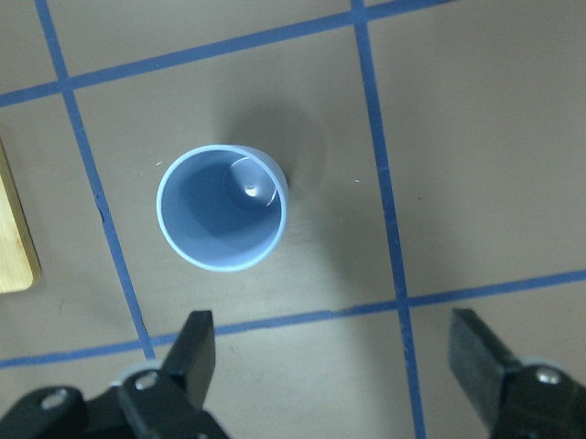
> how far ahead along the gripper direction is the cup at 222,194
7.7 inches
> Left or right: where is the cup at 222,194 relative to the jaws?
Left
